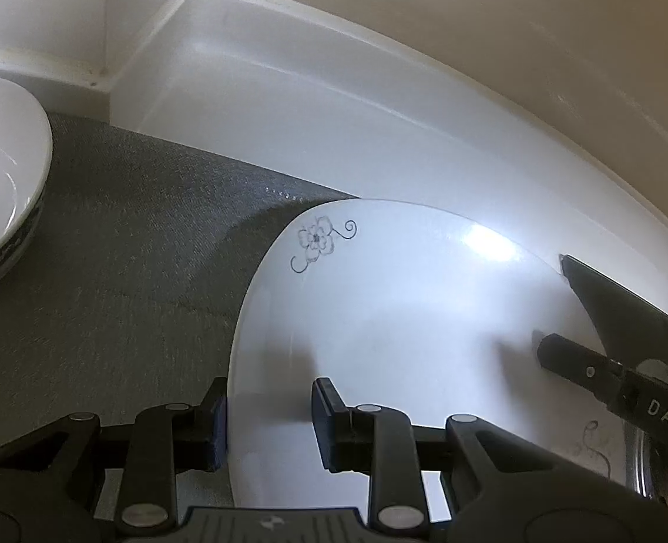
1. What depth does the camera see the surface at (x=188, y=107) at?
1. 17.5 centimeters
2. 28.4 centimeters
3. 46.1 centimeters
2
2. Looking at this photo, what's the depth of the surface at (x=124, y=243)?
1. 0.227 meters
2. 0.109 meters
1
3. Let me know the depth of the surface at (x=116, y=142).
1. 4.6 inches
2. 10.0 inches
2
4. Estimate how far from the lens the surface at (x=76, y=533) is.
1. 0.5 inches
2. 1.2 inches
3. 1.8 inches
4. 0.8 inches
3
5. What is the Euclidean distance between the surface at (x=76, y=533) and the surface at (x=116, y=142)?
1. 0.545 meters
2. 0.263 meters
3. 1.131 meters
2
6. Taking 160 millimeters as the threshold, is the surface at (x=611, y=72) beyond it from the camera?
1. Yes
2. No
1
